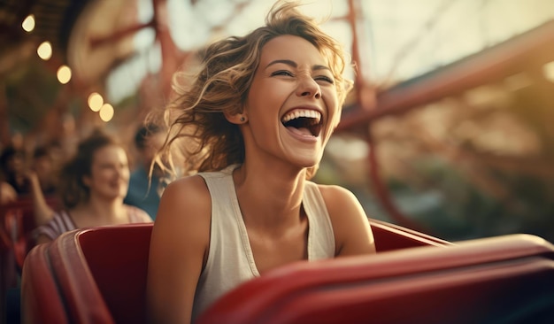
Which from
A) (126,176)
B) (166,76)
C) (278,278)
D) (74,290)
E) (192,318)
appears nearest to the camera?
(278,278)

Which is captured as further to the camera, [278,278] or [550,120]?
[550,120]

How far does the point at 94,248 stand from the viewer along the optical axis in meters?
0.96

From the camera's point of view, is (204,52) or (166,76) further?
(166,76)

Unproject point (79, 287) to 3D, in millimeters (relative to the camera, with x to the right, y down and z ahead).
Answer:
(-218, 138, 594)

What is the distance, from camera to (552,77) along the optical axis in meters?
2.30

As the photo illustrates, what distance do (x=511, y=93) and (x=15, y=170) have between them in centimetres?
291

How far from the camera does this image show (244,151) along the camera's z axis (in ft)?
3.64

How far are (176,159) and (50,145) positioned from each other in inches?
103

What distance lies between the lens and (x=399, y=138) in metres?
3.50

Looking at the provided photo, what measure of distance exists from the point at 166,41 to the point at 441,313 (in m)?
5.21

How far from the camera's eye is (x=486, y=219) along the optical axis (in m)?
3.10

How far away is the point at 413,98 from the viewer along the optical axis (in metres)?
2.85

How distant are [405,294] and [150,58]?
5489mm

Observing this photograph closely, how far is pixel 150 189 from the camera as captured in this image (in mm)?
2184

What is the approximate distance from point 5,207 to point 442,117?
241 cm

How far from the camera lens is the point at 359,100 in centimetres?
321

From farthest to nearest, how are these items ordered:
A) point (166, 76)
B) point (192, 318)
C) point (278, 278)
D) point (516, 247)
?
point (166, 76) > point (192, 318) > point (516, 247) > point (278, 278)

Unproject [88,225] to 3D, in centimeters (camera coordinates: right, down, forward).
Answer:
(-67, 22, 190)

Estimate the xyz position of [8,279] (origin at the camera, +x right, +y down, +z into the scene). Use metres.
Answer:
(-1.03, 0.45, 2.07)

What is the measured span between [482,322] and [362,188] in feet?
12.7

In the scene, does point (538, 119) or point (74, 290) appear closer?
point (74, 290)

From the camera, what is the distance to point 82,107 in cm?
1280
